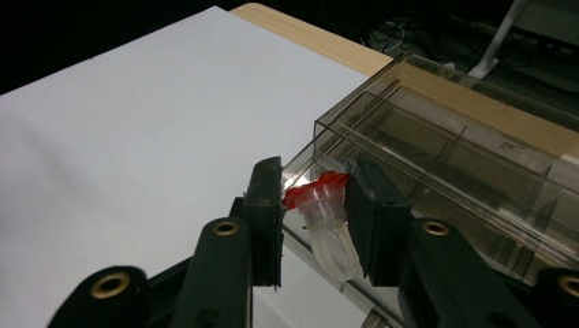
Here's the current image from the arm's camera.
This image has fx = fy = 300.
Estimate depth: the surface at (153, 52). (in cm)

Approx. 46.5cm.

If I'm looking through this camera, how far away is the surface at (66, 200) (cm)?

Approx. 29.6cm.

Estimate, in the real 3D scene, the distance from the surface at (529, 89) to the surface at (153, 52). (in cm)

Approx. 169.7cm.

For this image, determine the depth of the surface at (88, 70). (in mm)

Approx. 438mm.

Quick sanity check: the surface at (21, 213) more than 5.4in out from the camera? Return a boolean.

True

